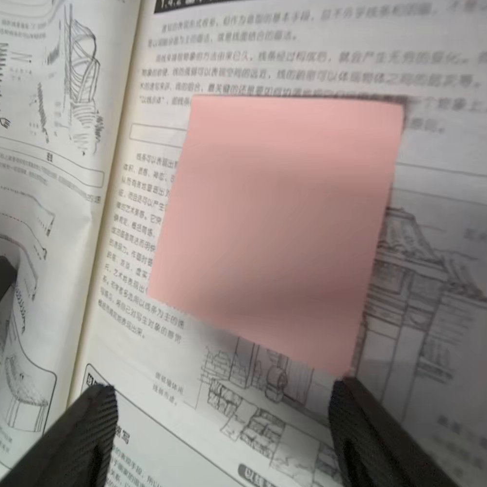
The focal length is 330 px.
Which way, and how far, should the hand shift sideways to be centered on the pink sticky note located at column 279, row 229?
Answer:
right by 1.8 cm
Looking down the gripper's axis, how far ahead of the tips is the pink sticky note located at column 279, row 229?
[A] 3.7 cm
[B] 2.5 cm
Answer:
[A] 3.7 cm
How much do I need to move up or down, in my own frame, to center the gripper on the pink sticky note located at column 279, row 229?
[A] down by 3.7 cm
[B] up by 3.7 cm
Answer:
[B] up by 3.7 cm
